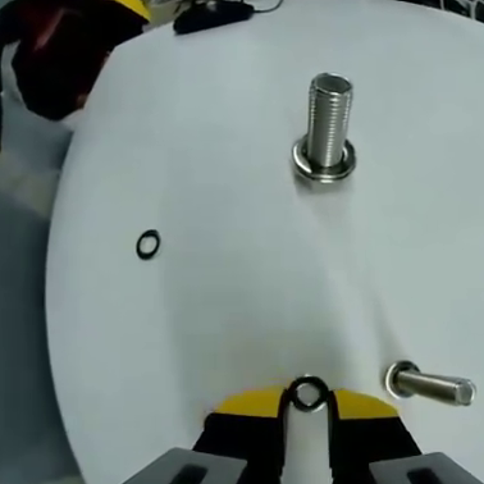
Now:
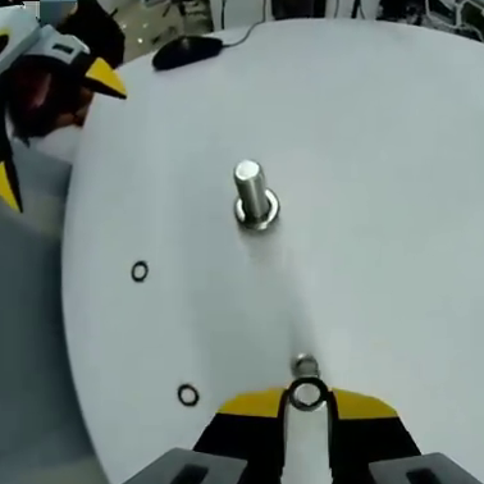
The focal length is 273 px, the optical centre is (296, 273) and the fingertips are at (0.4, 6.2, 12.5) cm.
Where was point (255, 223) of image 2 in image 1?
[320, 173]
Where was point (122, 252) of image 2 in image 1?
[126, 223]
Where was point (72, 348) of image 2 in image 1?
[52, 339]
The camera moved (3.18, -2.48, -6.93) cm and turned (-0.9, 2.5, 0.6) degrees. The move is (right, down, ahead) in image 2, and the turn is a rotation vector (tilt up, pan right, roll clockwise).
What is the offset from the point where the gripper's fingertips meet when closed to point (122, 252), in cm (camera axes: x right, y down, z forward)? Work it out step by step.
Same point in image 1: (126, 223)
Lens distortion: too large to triangulate
Depth ~ 21.2 cm
Right of the camera ~ -15.9 cm
Down from the camera ~ -1.9 cm
From the fingertips = (right, down, depth) - fingertips = (-15.9, -1.9, 21.2) - (0.4, 6.2, 12.5) = (-16.3, -8.1, 8.7) cm
Between the fingers? no
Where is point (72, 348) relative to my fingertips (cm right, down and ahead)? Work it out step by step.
Same point in image 1: (52, 339)
Lens distortion: too large to triangulate
Depth ~ 18.7 cm
Right of the camera ~ -21.3 cm
Down from the camera ~ 7.2 cm
From the fingertips = (right, down, depth) - fingertips = (-21.3, 7.2, 18.7) - (0.4, 6.2, 12.5) = (-21.7, 1.0, 6.2) cm
Between the fingers? no
